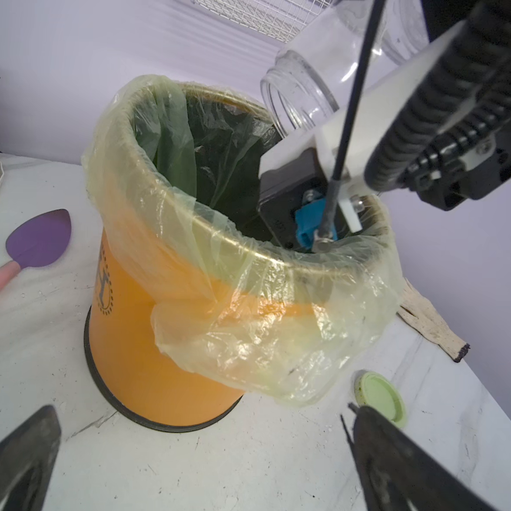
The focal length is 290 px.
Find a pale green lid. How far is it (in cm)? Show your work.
Pixel: (381, 396)
Opposite edges: (352, 382), (405, 407)
Apparent size = √((405 - 352)² + (407 - 382)²) = 59 px
Physical size ≈ 8.7 cm
Depth = focal length · physical size / apparent size = 290 · 8.7 / 59 = 42.8 cm
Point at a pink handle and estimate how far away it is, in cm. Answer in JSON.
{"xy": [3, 271], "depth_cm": 35.7}
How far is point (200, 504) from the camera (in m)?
0.297
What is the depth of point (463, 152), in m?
0.098
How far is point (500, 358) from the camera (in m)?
0.598
